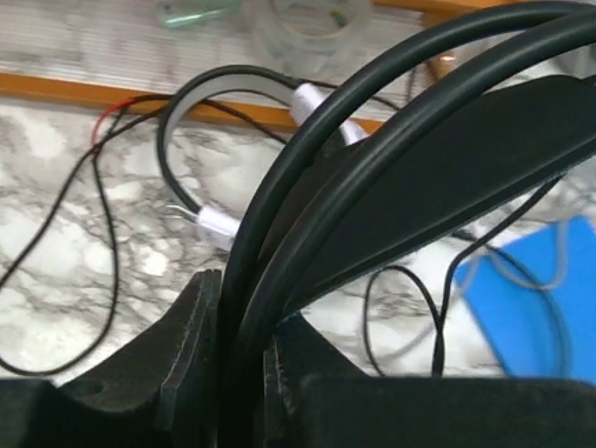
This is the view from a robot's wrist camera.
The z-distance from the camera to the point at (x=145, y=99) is 18.9 inches.
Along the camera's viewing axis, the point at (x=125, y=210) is 18.3 inches out.
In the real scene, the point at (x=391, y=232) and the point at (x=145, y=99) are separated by 16.6 inches, point to point.
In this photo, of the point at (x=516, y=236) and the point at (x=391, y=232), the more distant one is the point at (x=516, y=236).
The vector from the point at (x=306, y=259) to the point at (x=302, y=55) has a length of 16.9 inches.
